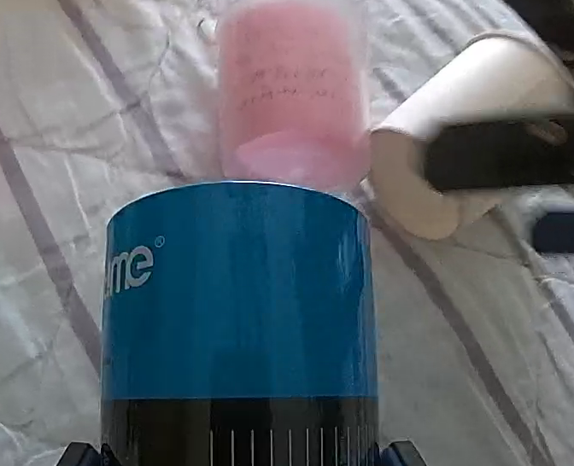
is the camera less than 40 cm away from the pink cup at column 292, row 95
Yes
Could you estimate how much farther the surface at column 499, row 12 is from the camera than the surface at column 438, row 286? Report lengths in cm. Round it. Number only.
13
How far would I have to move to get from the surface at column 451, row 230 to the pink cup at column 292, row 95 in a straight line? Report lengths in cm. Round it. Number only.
8
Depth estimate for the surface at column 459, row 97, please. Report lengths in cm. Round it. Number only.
20
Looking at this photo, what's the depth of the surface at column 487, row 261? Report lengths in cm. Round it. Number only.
23
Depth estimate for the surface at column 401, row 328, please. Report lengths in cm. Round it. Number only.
20
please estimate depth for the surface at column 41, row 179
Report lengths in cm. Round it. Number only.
19
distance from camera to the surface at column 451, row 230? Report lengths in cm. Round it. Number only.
21
